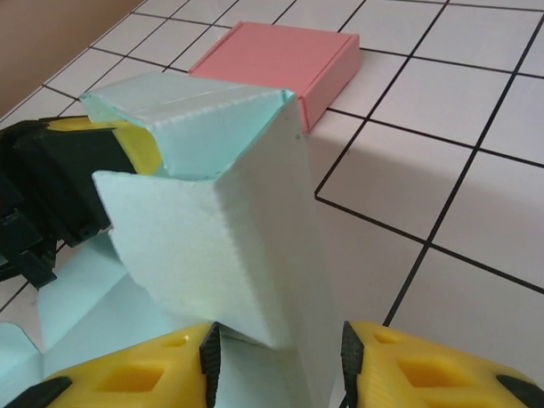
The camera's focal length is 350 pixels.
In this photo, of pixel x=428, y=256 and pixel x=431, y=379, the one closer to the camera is pixel x=431, y=379.
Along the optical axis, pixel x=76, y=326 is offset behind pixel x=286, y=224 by 19.1cm.
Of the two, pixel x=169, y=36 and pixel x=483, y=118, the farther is pixel x=169, y=36.
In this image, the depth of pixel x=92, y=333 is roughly 28.3cm.
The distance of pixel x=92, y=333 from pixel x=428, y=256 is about 27.1cm.
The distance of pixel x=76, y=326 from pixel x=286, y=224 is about 27.2cm.
